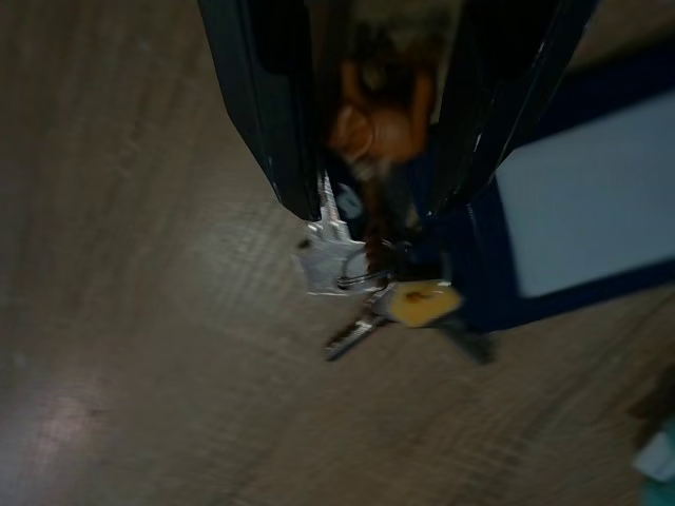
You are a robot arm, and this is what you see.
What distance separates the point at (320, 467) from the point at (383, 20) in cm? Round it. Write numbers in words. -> Seventeen centimetres.
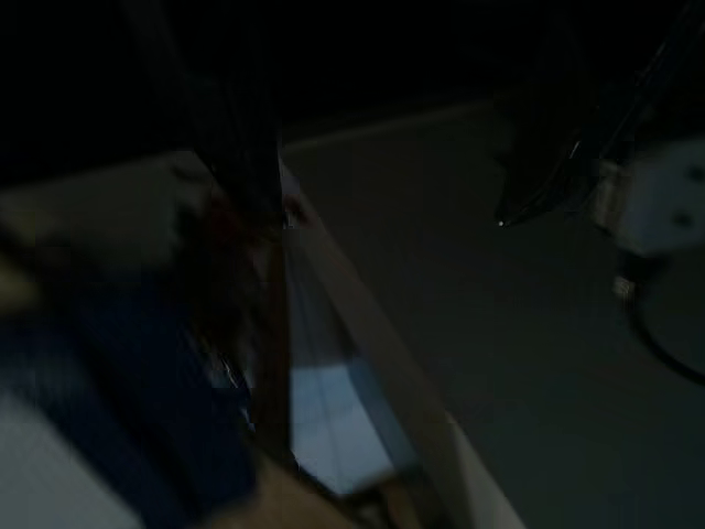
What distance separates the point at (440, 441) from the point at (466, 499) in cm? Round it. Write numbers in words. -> Five centimetres.
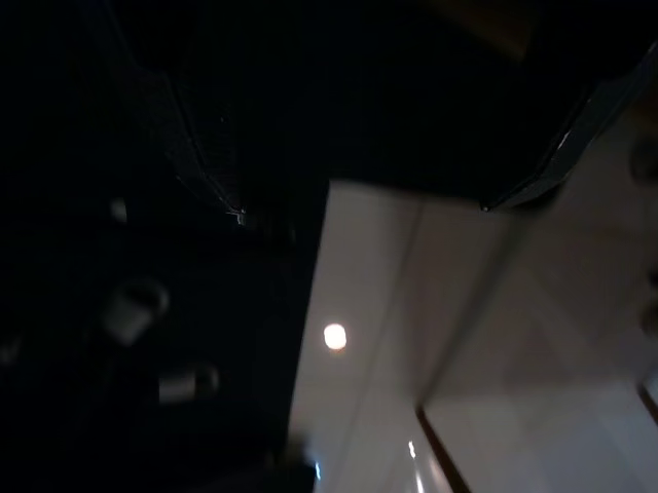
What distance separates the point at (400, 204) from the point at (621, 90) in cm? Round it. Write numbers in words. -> Eighty centimetres.
